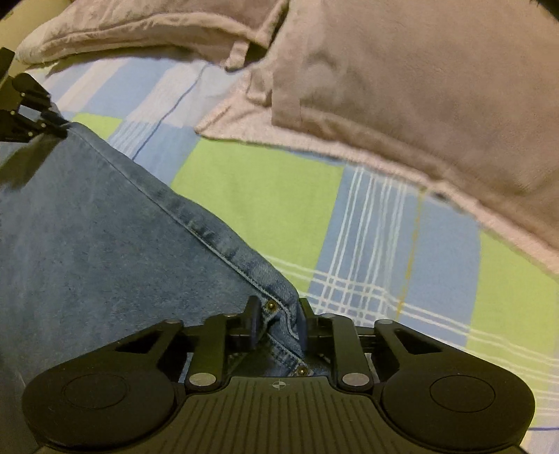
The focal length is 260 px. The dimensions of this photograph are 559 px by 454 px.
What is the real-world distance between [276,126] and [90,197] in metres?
0.196

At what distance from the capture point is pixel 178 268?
0.160 metres

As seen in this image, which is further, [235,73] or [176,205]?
[235,73]

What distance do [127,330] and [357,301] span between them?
0.507ft

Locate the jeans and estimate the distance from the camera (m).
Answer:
[87,244], 0.181 m

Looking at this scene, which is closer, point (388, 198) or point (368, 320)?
point (368, 320)

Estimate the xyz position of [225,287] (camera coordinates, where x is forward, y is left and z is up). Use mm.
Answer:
(149, 32, -27)

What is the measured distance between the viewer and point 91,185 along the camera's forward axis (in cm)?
20.8

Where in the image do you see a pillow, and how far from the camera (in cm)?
[419,104], 19.5 cm

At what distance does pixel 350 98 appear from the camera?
0.211 metres

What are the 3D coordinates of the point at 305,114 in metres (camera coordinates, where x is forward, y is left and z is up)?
(0.229, -0.025, 0.122)

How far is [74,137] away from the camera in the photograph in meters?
0.247

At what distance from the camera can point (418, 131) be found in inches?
8.03

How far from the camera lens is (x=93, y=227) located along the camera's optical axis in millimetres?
188

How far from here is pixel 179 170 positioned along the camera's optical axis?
0.223 metres

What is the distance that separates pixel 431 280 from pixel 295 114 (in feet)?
0.633

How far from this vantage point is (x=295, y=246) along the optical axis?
0.190 m

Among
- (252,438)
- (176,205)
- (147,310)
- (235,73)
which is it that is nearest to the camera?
(252,438)

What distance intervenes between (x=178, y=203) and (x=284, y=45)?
0.189m
